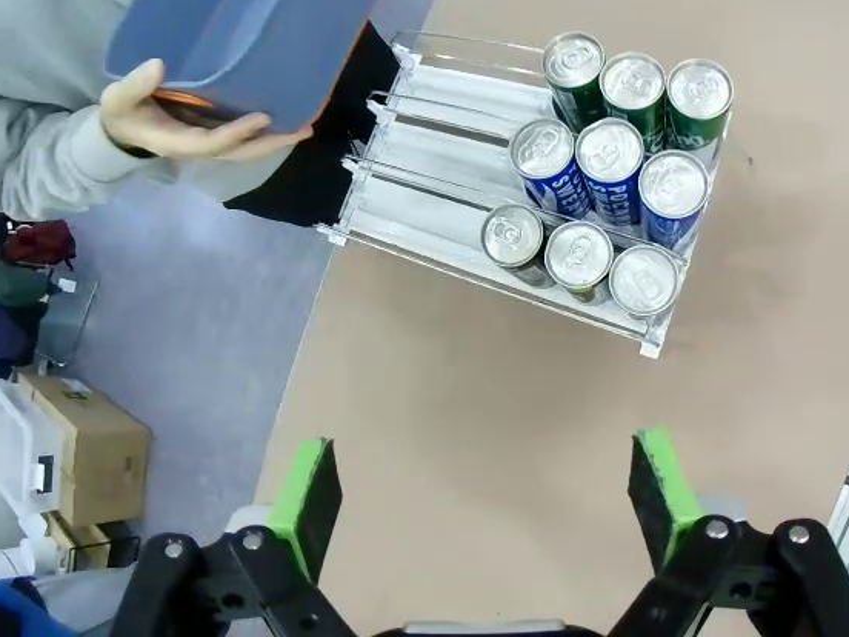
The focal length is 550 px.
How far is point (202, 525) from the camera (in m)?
1.630
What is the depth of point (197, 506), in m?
1.648
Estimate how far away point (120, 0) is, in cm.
39.0
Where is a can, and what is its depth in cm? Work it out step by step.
Pixel: (611, 145)
Opposite edges: (582, 172), (639, 172)
Apparent span = 639 - 582 = 57 px
Actual span ~ 4.2 cm
Distance from the camera = focal length * actual span / apparent span = 550 * 4.2 / 57 = 40.5 cm
